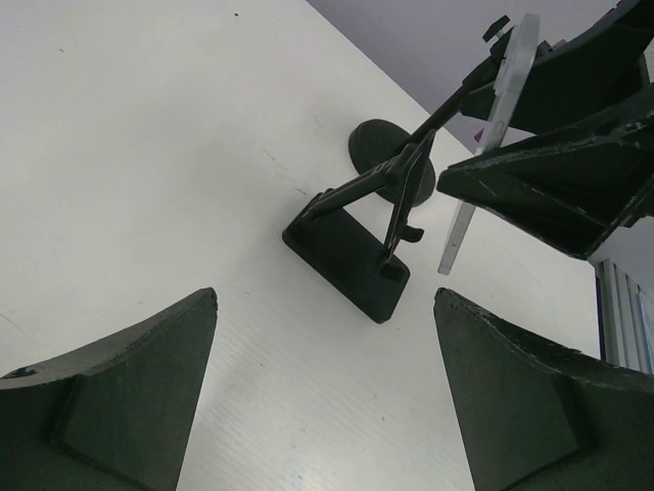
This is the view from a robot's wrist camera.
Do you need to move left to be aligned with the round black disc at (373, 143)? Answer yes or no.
No.
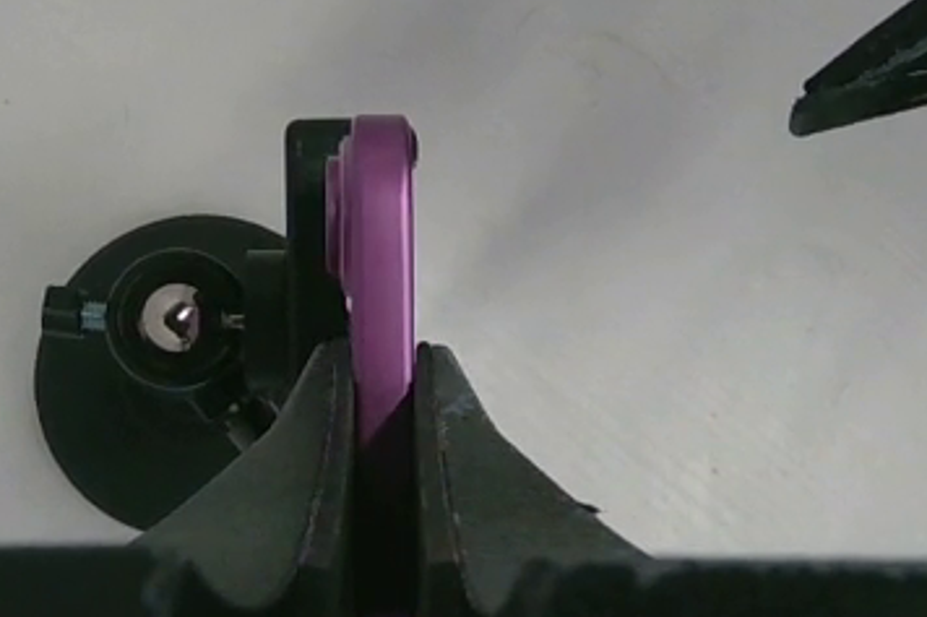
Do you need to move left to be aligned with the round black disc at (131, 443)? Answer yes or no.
Yes.
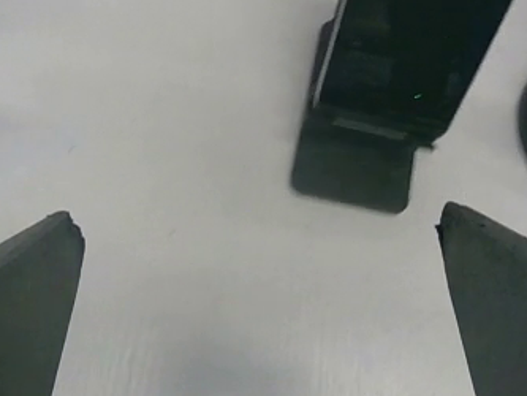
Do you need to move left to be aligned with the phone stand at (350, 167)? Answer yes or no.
No.
